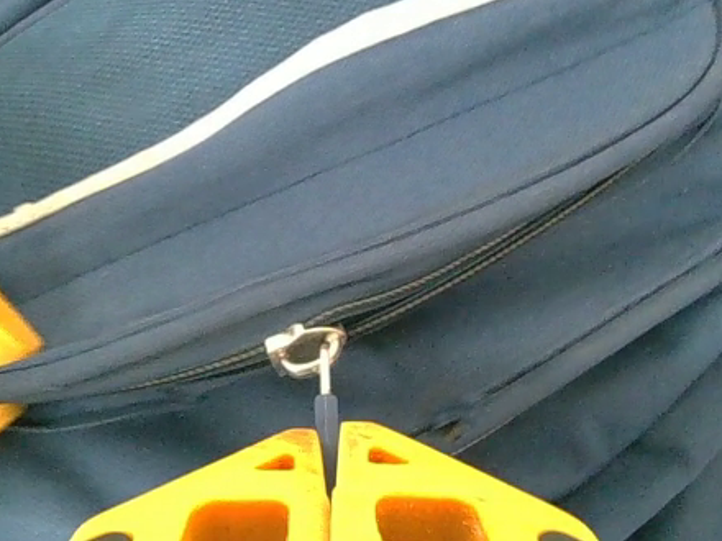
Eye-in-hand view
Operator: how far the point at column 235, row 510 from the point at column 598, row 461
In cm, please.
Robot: 10.6 cm.
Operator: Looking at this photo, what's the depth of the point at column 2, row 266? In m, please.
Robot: 0.123 m.
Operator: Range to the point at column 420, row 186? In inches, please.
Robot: 4.5 in.
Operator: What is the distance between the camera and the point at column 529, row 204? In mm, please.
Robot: 112 mm.
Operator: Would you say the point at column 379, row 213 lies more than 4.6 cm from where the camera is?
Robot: Yes.
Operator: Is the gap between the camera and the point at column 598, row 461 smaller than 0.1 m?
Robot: No.
